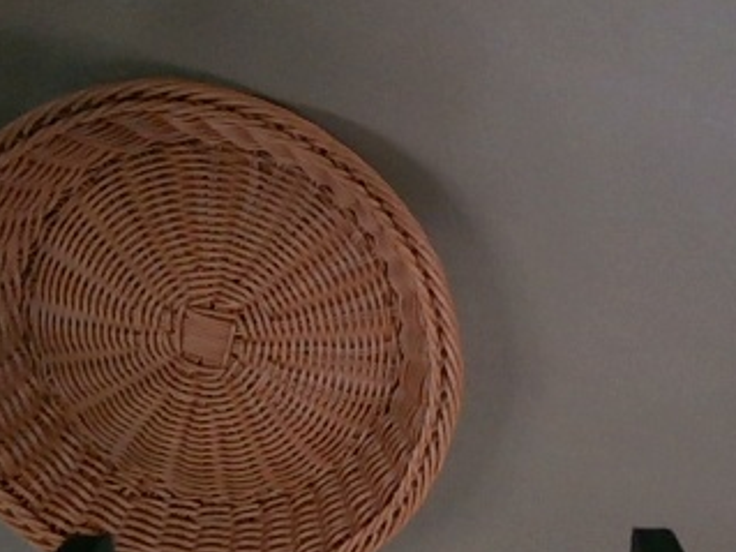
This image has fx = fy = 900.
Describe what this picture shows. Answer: An empty round brown wicker basket sits on a plain grey surface, seen from above, with two dark gripper tips at the bottom edge.
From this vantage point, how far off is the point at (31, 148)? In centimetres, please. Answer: 47.3
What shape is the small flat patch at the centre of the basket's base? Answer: Roughly square
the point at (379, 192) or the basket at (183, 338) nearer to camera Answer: point at (379, 192)
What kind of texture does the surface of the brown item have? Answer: It has a woven wicker texture, with strands running in rings around spokes that spread from the middle.
